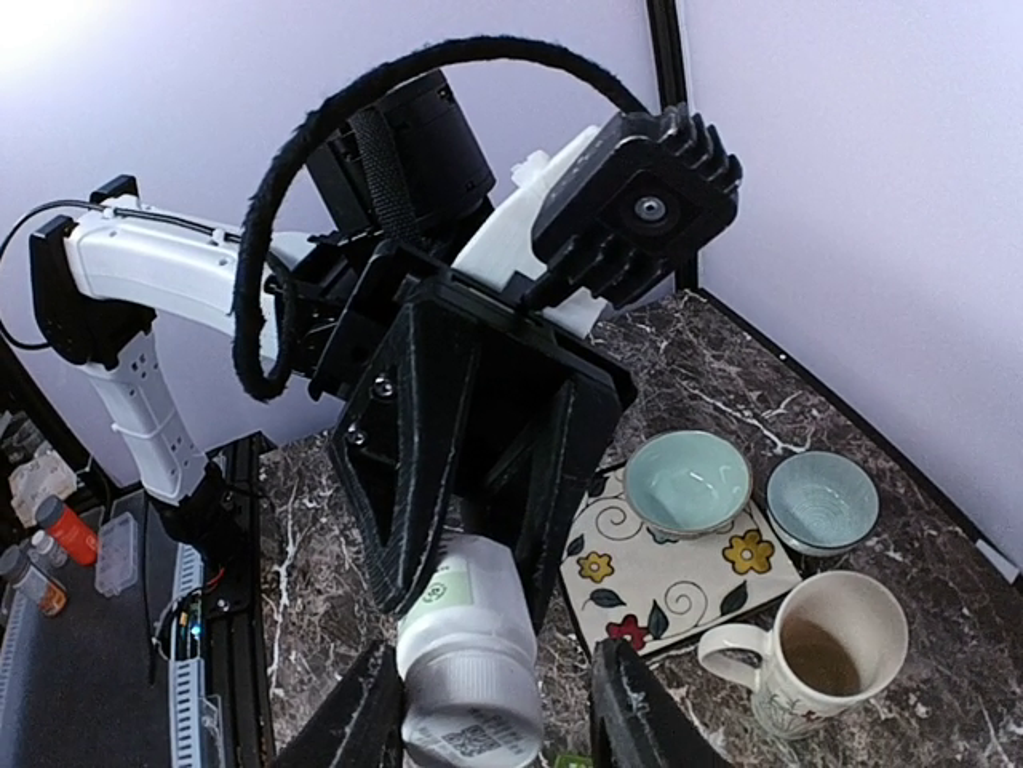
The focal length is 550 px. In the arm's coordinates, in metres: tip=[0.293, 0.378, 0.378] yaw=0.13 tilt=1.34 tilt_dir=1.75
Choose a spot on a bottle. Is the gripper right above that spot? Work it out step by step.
Bottle: pixel (467, 640)
Spot straight below the gripper: (498, 663)
Gap right in the image ≈ -0.005 m
Gap up in the image ≈ 0.003 m
Image right, in the arm's axes = (cos(yaw), sin(yaw)) = (cos(0.13), sin(0.13)) = (0.992, 0.130)
Image up, in the arm's axes = (-sin(yaw), cos(yaw)) = (-0.130, 0.992)
Move = gap right × image right + gap up × image up = -0.005 × (0.992, 0.130) + 0.003 × (-0.130, 0.992) = (-0.005, 0.002) m
Target = tip + move = (0.293, 0.378) + (-0.005, 0.002) = (0.288, 0.380) m
Length of the move = √((-0.005)² + 0.002²) = 0.005 m
Lined up (within 0.02 m)? 0.005 < 0.02, so yes
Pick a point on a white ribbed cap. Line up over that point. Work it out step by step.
White ribbed cap: pixel (473, 716)
Spot straight below the gripper: (498, 663)
Gap right in the image ≈ -0.004 m
Gap up in the image ≈ -0.012 m
Image right, in the arm's axes = (cos(yaw), sin(yaw)) = (cos(0.13), sin(0.13)) = (0.992, 0.130)
Image up, in the arm's axes = (-sin(yaw), cos(yaw)) = (-0.130, 0.992)
Move = gap right × image right + gap up × image up = -0.004 × (0.992, 0.130) + (-0.012) × (-0.130, 0.992) = (-0.002, -0.012) m
Target = tip + move = (0.293, 0.378) + (-0.002, -0.012) = (0.291, 0.366) m
Length of the move = √((-0.002)² + (-0.012)²) = 0.012 m
Lined up before moving (within 0.02 m)? 0.012 < 0.02, so yes
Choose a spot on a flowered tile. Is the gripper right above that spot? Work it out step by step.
Flowered tile: pixel (644, 588)
Spot straight below the gripper: (498, 663)
Gap right in the image ≈ 0.065 m
Gap up in the image ≈ 0.205 m
Image right, in the arm's axes = (cos(yaw), sin(yaw)) = (cos(0.13), sin(0.13)) = (0.992, 0.130)
Image up, in the arm's axes = (-sin(yaw), cos(yaw)) = (-0.130, 0.992)
Move = gap right × image right + gap up × image up = 0.065 × (0.992, 0.130) + 0.205 × (-0.130, 0.992) = (0.038, 0.212) m
Target = tip + move = (0.293, 0.378) + (0.038, 0.212) = (0.331, 0.590) m
Length of the move = √(0.038² + 0.212²) = 0.215 m
Lined up (within 0.02 m)? 0.215 ≥ 0.02, so no
